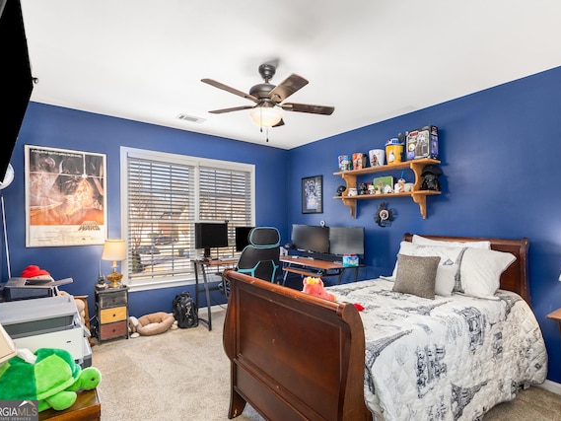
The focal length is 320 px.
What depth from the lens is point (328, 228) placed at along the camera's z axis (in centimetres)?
441

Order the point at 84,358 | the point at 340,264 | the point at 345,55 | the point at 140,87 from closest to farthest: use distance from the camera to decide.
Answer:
the point at 84,358 → the point at 345,55 → the point at 140,87 → the point at 340,264

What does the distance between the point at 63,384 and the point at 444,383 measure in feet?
6.01

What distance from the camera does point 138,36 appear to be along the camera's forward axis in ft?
7.19

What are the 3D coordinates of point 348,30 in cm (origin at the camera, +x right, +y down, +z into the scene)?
(45, -119, 207)

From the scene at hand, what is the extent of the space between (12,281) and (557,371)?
15.0 ft

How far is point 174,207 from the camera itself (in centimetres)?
441

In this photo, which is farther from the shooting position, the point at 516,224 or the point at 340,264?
the point at 340,264

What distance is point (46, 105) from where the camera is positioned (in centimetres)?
349

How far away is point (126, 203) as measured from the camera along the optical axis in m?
3.99

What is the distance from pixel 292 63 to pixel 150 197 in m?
2.68

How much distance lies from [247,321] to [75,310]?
99 centimetres

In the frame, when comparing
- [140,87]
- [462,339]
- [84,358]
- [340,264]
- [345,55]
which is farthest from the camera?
[340,264]

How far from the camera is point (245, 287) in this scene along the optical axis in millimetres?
2153

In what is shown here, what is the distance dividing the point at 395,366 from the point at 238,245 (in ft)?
11.1

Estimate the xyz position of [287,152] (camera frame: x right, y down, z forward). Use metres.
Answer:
(0.13, -1.02, 5.56)

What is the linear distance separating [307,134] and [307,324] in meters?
3.47

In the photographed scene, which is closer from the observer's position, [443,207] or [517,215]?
[517,215]

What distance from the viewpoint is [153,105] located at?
3488 millimetres

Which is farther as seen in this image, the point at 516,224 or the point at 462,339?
the point at 516,224

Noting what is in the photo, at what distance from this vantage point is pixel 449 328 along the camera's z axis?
1864 millimetres

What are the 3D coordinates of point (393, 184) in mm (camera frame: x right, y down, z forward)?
(1357, -306, 3740)

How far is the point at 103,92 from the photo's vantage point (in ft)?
10.3
